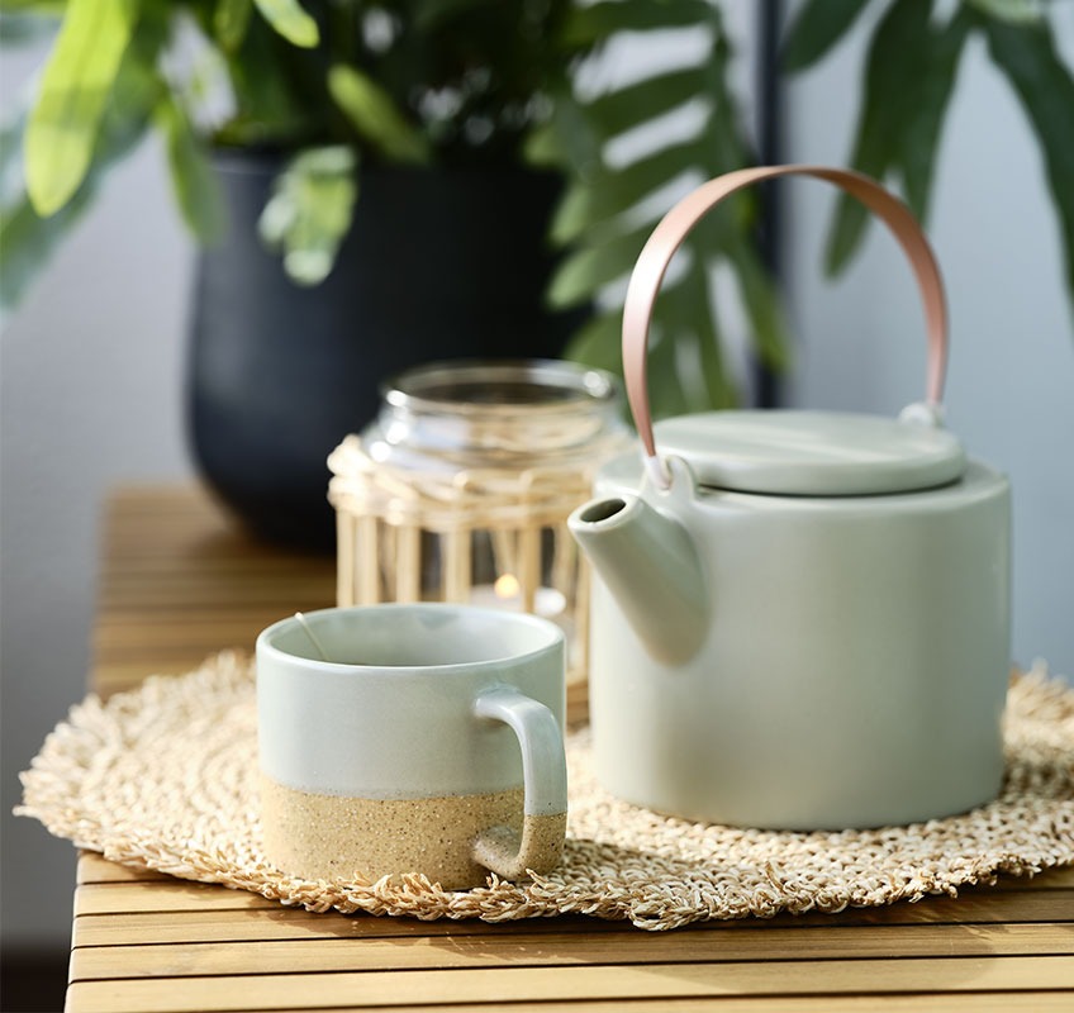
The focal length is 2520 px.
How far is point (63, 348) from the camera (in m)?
1.570
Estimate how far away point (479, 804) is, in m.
0.764
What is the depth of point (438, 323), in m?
1.198
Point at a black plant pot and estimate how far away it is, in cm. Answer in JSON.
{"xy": [352, 323], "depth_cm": 119.2}
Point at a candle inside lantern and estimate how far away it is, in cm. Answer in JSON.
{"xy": [513, 597], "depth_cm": 101.7}
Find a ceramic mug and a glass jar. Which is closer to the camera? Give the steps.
Ceramic mug: pixel (412, 742), depth ≈ 75.4 cm
Glass jar: pixel (478, 490), depth ≈ 97.4 cm
Comparison: 75.4 < 97.4
Closer: ceramic mug
